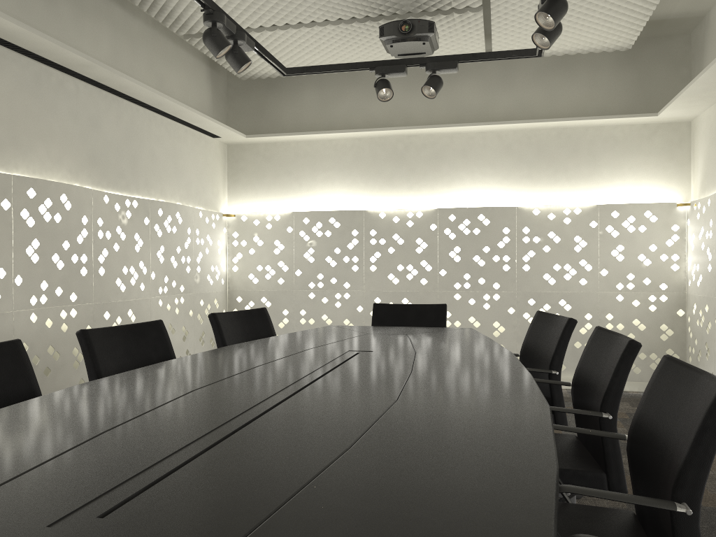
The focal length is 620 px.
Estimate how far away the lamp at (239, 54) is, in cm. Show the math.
Opposite edges: (249, 38), (234, 71)
Physical size ≈ 17.3 cm
Size in the image = √((249 − 234)² + (71 − 38)²) = 36 px
Distance = focal length × physical size / size in the image = 620 × 17.3 / 36 = 297.9 cm
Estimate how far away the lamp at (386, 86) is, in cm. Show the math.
Opposite edges: (387, 65), (387, 101)
Physical size ≈ 20.1 cm
Size in the image = 101 − 65 = 36 px
Distance = focal length × physical size / size in the image = 620 × 20.1 / 36 = 346.2 cm
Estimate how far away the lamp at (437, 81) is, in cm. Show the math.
Opposite edges: (457, 61), (426, 97)
Physical size ≈ 25.9 cm
Size in the image = √((457 − 426)² + (97 − 61)²) = 48 px
Distance = focal length × physical size / size in the image = 620 × 25.9 / 48 = 334.5 cm
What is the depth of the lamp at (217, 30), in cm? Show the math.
Opposite edges: (216, 11), (216, 58)
Physical size ≈ 20.9 cm
Size in the image = 58 − 11 = 47 px
Distance = focal length × physical size / size in the image = 620 × 20.9 / 47 = 275.7 cm
